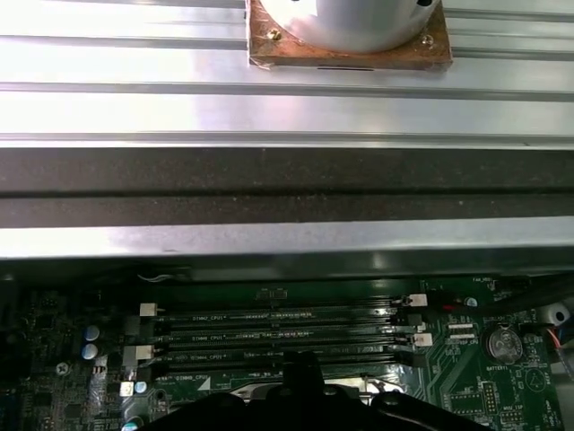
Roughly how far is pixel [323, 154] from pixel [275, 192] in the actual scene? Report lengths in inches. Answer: around 0.4 inches
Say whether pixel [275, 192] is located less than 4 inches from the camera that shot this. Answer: yes
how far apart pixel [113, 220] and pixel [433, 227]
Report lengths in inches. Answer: around 2.1 inches
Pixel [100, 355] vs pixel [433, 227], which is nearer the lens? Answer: pixel [433, 227]
